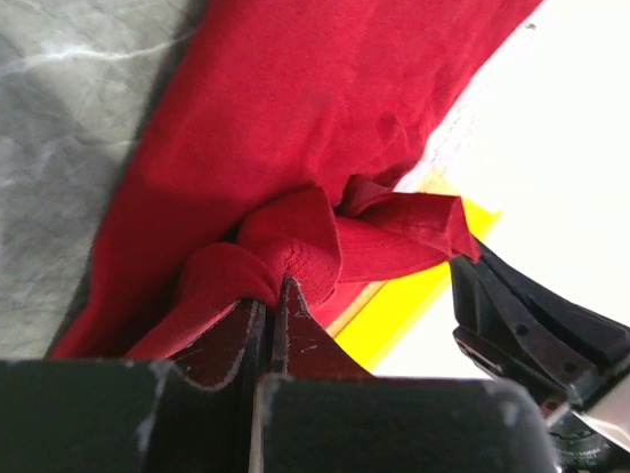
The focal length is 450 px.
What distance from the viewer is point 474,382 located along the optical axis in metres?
0.034

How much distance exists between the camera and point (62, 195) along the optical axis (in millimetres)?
128

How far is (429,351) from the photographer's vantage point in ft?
2.956

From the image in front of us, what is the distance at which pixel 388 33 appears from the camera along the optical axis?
187 millimetres

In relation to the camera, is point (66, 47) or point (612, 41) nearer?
point (66, 47)

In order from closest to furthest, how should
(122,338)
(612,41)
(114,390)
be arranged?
1. (114,390)
2. (122,338)
3. (612,41)

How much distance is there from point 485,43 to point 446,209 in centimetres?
10.5

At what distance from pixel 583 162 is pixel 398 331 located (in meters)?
0.338

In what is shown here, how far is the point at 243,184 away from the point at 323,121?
0.045 metres

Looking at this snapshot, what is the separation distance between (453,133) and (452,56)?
6.78 inches

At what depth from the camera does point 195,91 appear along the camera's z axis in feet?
0.435

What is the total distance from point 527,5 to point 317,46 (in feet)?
0.591

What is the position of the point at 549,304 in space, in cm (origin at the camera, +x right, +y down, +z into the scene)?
(14.9, 4.3, 28.9)

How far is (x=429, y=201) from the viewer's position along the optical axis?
254 mm

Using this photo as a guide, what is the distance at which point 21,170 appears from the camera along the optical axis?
0.369ft

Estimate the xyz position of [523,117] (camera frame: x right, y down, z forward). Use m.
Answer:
(0.287, -0.165, 0.624)

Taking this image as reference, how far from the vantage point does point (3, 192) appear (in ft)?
0.369

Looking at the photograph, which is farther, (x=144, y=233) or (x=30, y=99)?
(x=144, y=233)

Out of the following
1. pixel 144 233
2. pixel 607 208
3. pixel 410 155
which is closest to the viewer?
pixel 144 233

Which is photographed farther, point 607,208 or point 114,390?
point 607,208

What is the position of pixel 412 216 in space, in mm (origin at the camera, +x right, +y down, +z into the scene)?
(54, -11, 249)

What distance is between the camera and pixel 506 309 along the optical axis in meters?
0.292
